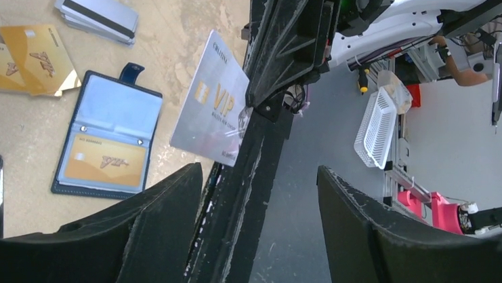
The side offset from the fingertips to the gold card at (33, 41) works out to 280 mm to the left.
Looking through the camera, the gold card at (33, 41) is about 344 mm away.
